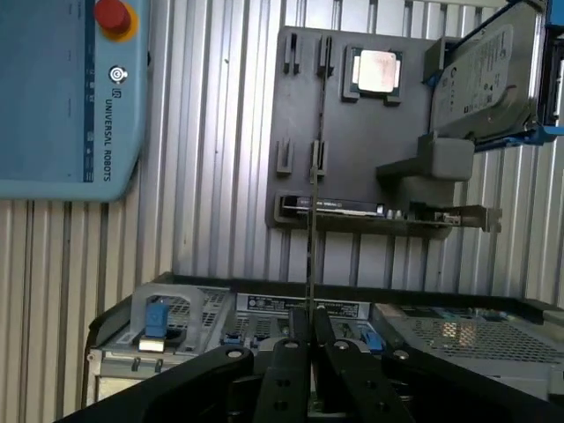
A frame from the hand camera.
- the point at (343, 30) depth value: 37.4 centimeters.
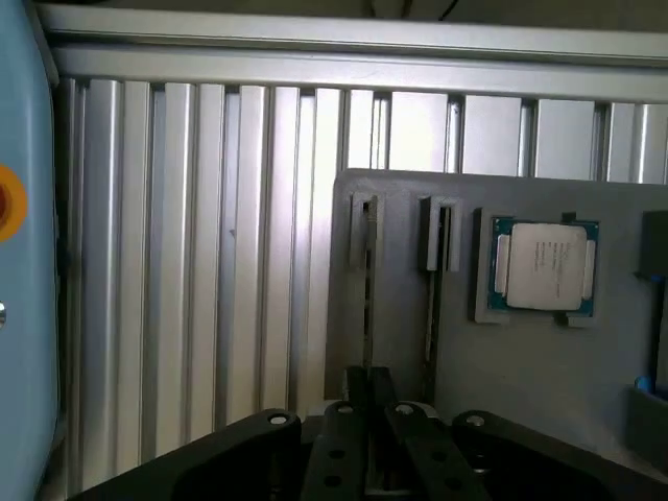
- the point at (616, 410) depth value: 21.6 centimeters.
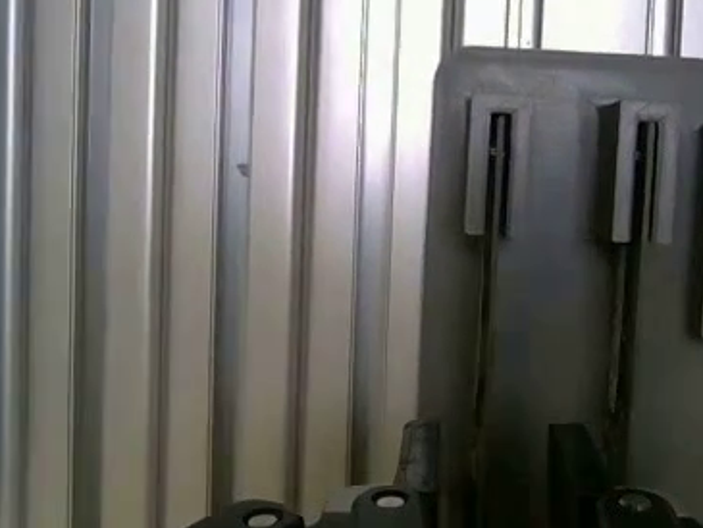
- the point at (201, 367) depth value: 22.7 centimeters.
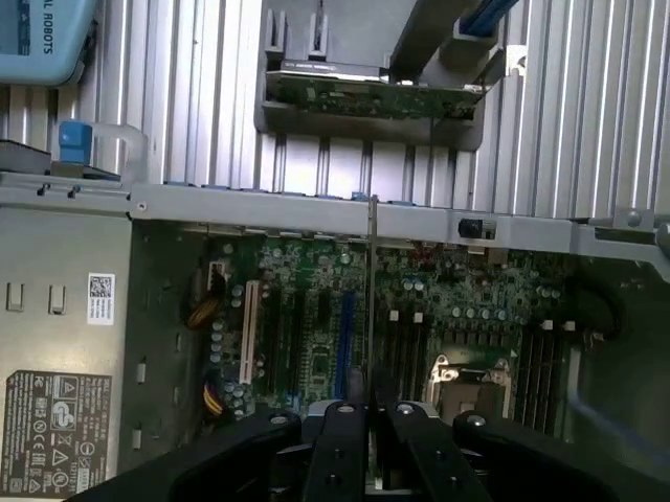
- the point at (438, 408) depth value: 36.4 centimeters.
